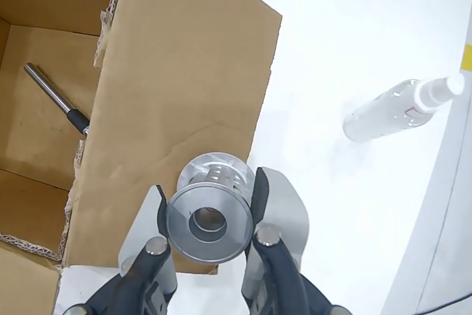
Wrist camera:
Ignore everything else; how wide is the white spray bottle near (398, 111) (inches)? 1.5 in.
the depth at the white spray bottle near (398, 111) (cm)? 17.7 cm.
